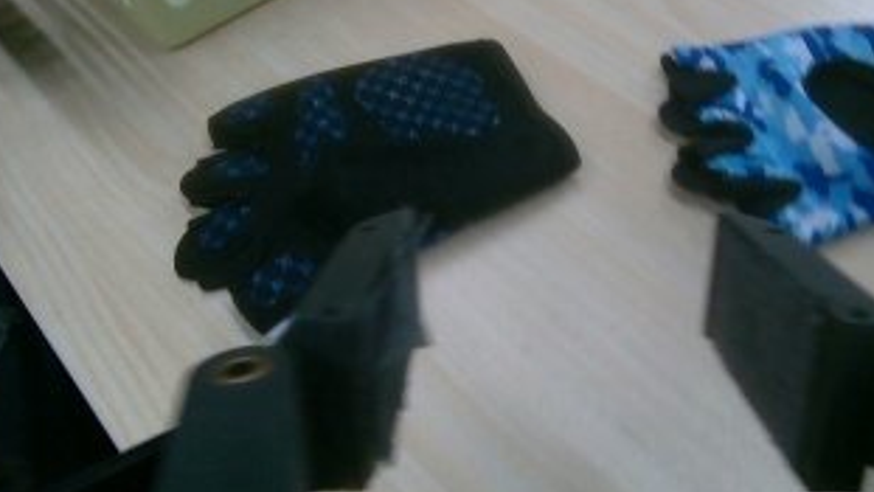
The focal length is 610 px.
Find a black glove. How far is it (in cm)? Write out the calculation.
Location: (363, 144)
Opposite edges: (176, 254), (522, 78)
Span in the image = √((522 − 176)² + (254 − 78)²) = 388 px
Physical span ≈ 12.7 cm
Distance from the camera = focal length × physical span / span in the image = 610 × 12.7 / 388 = 20.0 cm
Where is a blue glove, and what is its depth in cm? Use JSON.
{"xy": [855, 116], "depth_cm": 20.6}
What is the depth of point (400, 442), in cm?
15.8
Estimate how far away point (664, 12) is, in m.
0.252
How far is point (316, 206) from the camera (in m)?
0.184
